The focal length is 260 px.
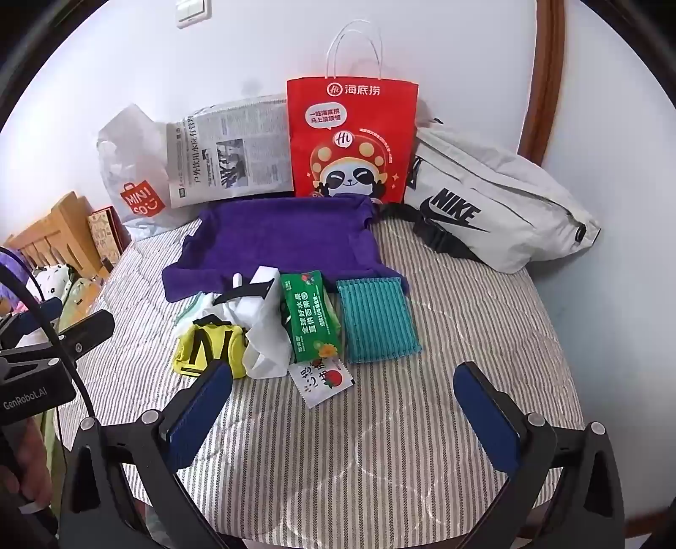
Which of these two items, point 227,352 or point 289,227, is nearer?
point 227,352

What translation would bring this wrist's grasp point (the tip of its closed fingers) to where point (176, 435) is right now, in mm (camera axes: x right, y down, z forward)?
(-51, 8, -72)

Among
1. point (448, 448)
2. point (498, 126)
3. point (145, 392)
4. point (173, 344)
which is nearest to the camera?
point (448, 448)

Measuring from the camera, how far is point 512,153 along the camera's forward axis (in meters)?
0.336

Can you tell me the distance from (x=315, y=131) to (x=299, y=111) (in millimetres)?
51

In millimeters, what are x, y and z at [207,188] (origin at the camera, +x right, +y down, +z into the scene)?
(-283, -206, 458)

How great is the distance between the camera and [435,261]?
1.427 feet

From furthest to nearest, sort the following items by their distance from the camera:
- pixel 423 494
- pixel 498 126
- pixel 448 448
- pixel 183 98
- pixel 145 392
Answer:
1. pixel 498 126
2. pixel 183 98
3. pixel 145 392
4. pixel 448 448
5. pixel 423 494

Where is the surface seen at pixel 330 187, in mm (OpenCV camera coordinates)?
(-26, -199, 490)

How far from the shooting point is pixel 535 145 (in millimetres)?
441

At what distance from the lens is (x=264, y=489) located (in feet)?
0.680

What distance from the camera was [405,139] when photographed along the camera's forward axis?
411 millimetres

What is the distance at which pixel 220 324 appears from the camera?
311 millimetres

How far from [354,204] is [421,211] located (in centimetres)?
13.3

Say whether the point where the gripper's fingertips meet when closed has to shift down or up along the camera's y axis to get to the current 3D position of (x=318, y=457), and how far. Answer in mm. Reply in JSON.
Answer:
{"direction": "down", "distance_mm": 146}

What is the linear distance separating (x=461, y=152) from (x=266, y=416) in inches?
19.88

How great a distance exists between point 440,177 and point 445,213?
0.224 ft

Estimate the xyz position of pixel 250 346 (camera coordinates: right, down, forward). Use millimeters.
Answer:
(-112, 71, 294)

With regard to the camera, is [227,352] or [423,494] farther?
[227,352]

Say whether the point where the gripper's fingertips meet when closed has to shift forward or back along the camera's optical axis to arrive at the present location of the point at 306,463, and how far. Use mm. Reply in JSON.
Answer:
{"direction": "forward", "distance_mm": 101}

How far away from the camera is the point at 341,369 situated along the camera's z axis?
0.300 meters

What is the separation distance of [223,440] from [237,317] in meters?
0.157

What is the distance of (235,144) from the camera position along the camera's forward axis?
0.423m

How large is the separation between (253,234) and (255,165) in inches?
5.61

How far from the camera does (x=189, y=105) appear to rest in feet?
1.318

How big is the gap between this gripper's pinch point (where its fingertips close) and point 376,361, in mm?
199

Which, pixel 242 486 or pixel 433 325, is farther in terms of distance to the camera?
pixel 433 325
